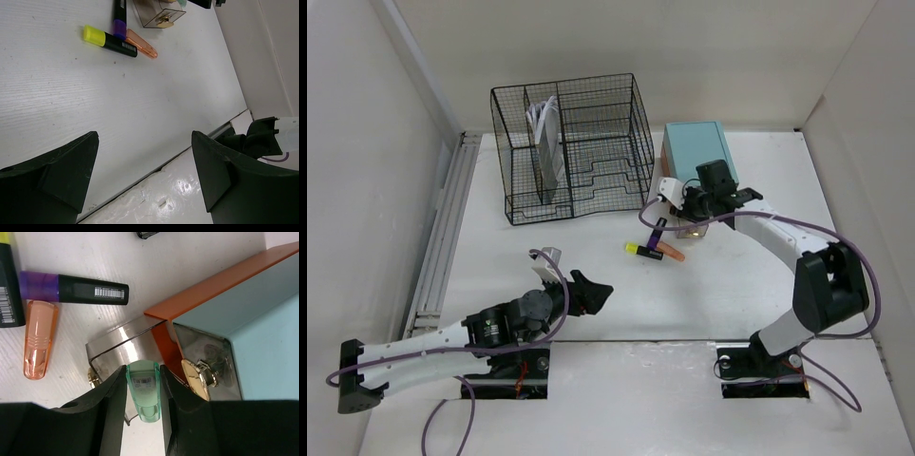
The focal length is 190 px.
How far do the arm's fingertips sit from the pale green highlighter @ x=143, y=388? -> From the end effector fingertips to the pale green highlighter @ x=143, y=388 it is 1.5 cm.
